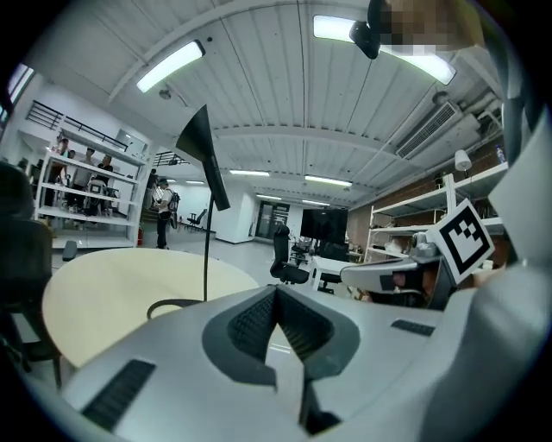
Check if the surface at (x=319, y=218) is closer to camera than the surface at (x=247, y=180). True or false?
true
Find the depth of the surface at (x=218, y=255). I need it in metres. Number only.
3.51
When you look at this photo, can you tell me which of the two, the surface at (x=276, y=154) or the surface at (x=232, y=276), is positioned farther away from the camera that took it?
surface at (x=276, y=154)
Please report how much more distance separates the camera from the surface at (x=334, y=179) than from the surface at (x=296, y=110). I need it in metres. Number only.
1.46
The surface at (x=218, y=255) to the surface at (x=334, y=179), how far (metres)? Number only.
3.81
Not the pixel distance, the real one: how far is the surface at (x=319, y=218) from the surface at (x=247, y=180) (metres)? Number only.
3.45
